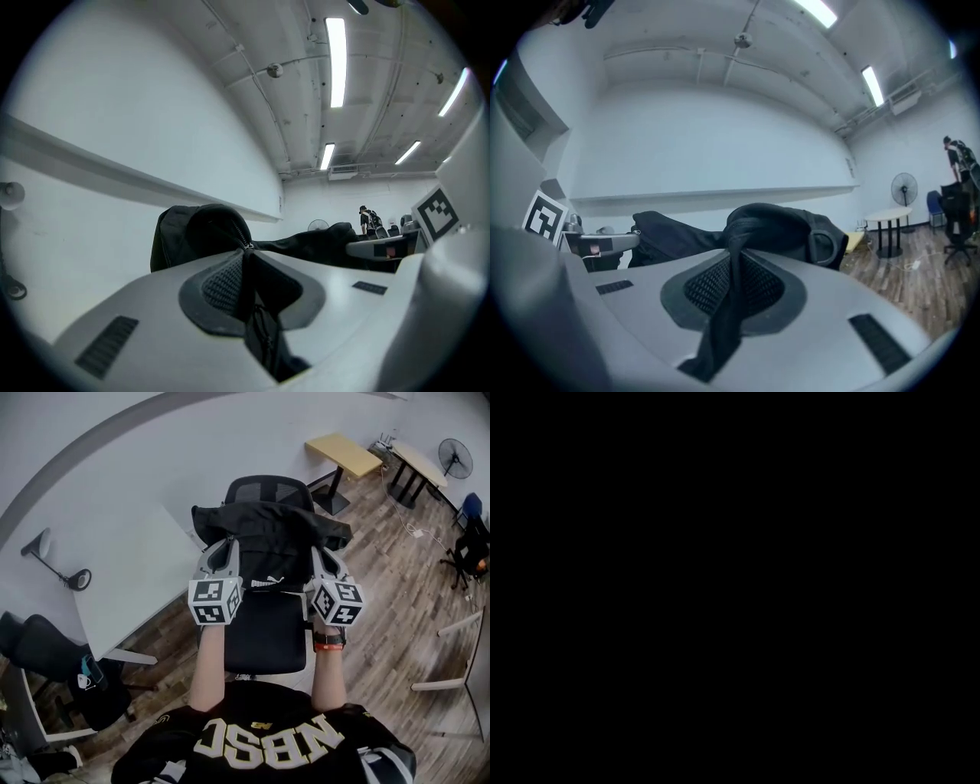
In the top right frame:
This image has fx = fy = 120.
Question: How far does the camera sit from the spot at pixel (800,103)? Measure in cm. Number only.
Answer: 165.8

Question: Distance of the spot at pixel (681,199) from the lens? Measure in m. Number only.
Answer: 0.944

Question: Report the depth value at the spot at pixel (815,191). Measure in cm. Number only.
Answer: 160.2

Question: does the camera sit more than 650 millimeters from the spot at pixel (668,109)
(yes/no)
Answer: Yes.

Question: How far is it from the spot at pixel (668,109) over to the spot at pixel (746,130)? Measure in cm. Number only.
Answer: 89.4

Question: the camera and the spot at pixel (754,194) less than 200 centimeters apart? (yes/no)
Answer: Yes.

